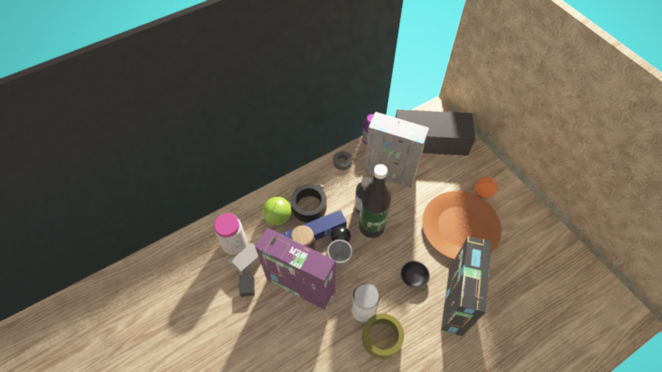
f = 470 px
Query: Let me know whether the block at pixel [247, 286] is farther from the camera than 0.8 m. Return a boolean.
Result: True
Query: Please compute the straight-line distance between the box at pixel [467, 286] and the spot at pixel [411, 102]. In metres, please. A rough figure will do.
Result: 1.5 m.
Query: Depth order question: does the box at pixel [467, 286] come after the ball at pixel [340, 234] going away from the camera? Return a boolean.
Result: False
Query: Could you estimate how far the spot at pixel [263, 239] is from the camera in metres? A rough figure will do.
Result: 1.1 m.
Query: Estimate the camera's range to the spot at pixel [338, 245]. In metres, please. A rough figure will do.
Result: 1.3 m.
